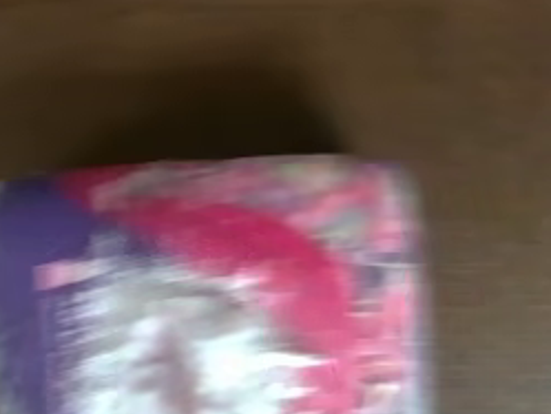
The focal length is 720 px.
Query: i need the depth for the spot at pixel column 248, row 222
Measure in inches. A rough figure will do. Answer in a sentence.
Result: The distance between the lens and the spot at pixel column 248, row 222 is 7 inches.
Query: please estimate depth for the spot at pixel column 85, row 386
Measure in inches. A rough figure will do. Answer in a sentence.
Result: The spot at pixel column 85, row 386 lies at roughly 7 inches from the camera.
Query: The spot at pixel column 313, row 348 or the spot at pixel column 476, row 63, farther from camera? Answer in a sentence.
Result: Between the spot at pixel column 313, row 348 and the spot at pixel column 476, row 63, the one lying at greater depth is the spot at pixel column 476, row 63.
